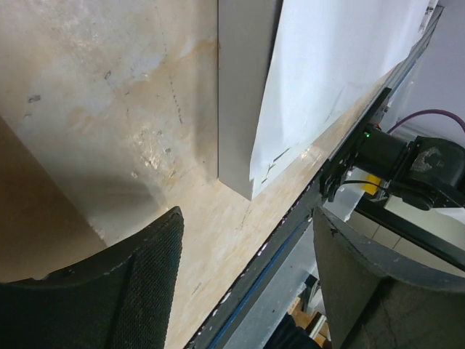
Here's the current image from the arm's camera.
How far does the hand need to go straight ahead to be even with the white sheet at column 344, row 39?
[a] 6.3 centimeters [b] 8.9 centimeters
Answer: [b] 8.9 centimeters
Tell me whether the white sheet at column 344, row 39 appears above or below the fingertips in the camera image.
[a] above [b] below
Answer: [a] above
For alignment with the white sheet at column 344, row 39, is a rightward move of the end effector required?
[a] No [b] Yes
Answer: [b] Yes
